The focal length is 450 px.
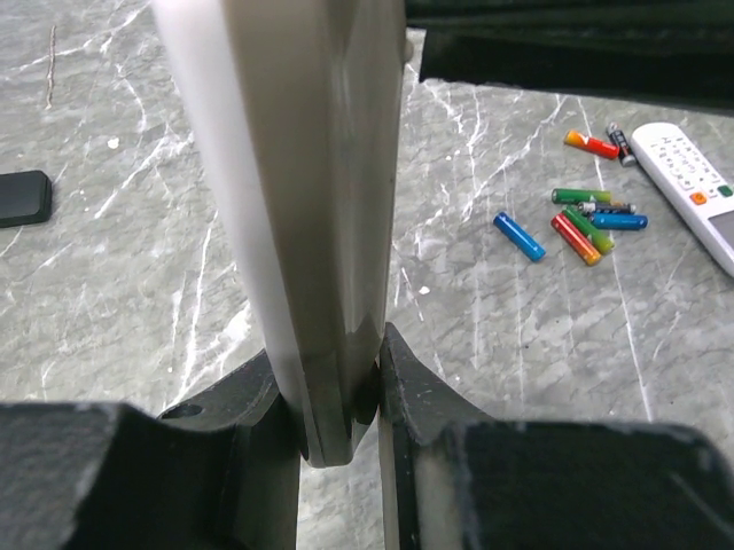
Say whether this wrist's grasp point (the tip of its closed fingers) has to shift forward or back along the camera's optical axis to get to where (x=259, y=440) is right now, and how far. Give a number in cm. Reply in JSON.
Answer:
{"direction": "back", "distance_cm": 7.9}

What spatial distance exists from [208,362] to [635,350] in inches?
10.71

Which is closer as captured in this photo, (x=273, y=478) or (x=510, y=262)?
(x=273, y=478)

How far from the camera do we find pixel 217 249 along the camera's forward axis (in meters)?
0.302

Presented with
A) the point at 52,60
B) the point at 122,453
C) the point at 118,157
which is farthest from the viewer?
the point at 52,60

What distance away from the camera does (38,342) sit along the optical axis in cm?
26.3

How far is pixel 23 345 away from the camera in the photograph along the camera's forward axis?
262mm

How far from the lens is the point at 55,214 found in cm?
30.4

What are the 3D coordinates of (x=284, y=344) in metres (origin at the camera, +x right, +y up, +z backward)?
(-0.012, -0.010, -0.069)

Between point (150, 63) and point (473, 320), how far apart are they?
0.342m

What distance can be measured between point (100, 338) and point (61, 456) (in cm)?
27.3

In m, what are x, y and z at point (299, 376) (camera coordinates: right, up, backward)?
(-0.011, -0.017, -0.079)

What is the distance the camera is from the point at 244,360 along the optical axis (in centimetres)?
26.8

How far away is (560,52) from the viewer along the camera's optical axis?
0.062m

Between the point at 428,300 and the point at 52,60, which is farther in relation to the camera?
the point at 52,60

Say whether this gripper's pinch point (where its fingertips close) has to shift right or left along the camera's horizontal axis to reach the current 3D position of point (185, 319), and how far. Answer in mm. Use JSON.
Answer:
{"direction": "left", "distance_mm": 106}

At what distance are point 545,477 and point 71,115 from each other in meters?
0.422

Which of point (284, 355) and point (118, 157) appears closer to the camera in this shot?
point (284, 355)

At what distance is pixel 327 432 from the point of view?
101 mm

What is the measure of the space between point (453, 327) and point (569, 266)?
0.332 ft

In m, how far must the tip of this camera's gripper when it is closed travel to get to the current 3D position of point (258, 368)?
0.051

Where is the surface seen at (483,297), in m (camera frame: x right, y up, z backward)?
(0.079, -0.013, -0.301)

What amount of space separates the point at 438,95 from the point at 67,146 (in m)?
0.300

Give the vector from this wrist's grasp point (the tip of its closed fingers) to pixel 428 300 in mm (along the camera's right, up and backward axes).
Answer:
(47, 3, -147)

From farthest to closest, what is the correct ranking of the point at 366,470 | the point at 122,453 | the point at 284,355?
the point at 366,470
the point at 284,355
the point at 122,453

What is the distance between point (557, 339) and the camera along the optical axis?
29.1 cm

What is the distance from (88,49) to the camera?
0.383 metres
